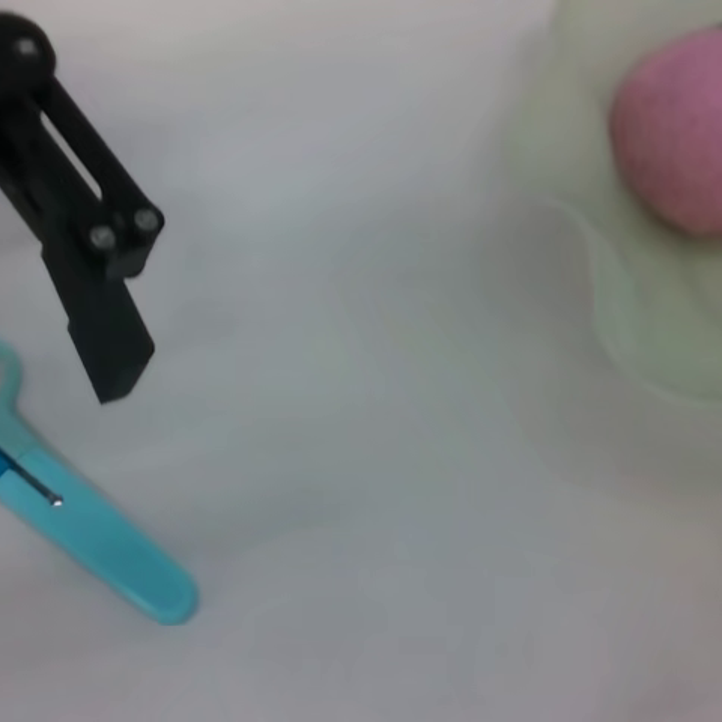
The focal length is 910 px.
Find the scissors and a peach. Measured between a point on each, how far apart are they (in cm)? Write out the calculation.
Scissors: pixel (15, 486), depth ≈ 26.0 cm
Peach: pixel (707, 139), depth ≈ 26.4 cm
Gap across the image ≈ 22.1 cm
Depth gap = 26.4 - 26.0 = 0.4 cm
Straight-line distance = √(gap across the image² + depth gap²) = √(22.1² + 0.4²) = 22.1 cm
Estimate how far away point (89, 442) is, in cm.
27.3
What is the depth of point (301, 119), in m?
0.342
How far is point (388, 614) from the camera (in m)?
0.242
